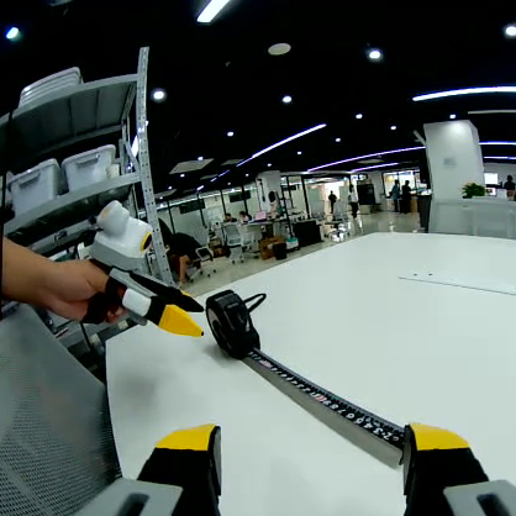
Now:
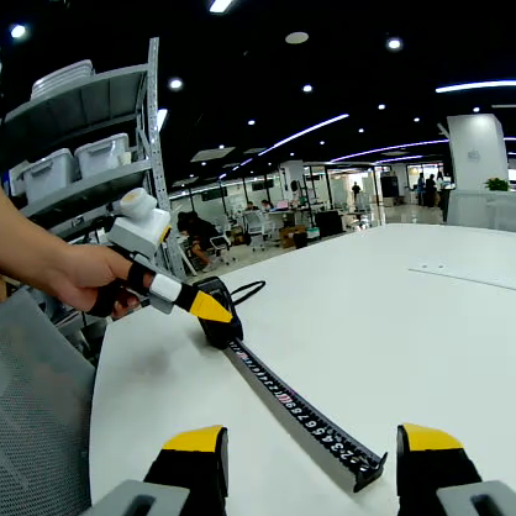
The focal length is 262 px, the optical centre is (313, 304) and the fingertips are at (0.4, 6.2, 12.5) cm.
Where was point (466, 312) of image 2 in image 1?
[456, 315]
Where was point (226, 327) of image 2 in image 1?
[242, 338]
